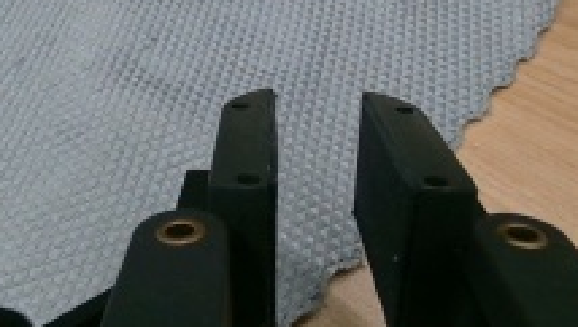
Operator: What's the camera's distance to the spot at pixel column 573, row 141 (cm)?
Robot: 14.5 centimetres
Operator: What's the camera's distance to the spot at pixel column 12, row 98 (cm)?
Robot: 16.1 centimetres
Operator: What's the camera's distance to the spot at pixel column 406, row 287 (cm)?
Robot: 7.8 centimetres
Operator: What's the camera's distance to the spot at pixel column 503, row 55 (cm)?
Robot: 16.0 centimetres
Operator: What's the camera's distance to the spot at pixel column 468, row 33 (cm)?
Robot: 16.5 centimetres
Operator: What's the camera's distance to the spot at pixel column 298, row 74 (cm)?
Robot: 16.0 centimetres
